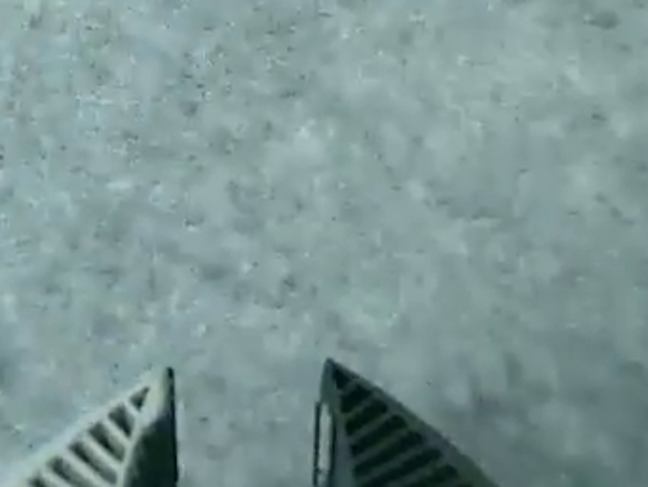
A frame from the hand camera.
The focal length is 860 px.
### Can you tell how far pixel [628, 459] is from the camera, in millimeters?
approximately 162 mm

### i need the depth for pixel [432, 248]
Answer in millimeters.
approximately 175 mm

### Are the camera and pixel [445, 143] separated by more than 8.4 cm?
yes

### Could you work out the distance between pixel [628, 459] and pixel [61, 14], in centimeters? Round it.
approximately 15 cm

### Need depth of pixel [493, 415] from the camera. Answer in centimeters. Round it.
approximately 16 cm

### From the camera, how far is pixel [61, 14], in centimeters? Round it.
approximately 19 cm

